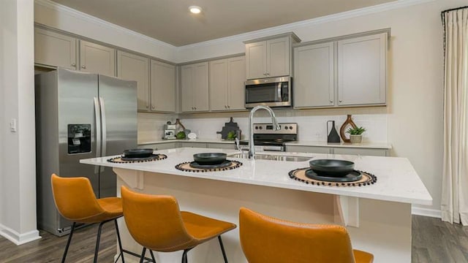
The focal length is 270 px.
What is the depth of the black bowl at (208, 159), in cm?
155.9
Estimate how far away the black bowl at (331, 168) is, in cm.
116.8
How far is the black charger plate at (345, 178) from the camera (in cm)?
115.5
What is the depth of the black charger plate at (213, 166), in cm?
153.6
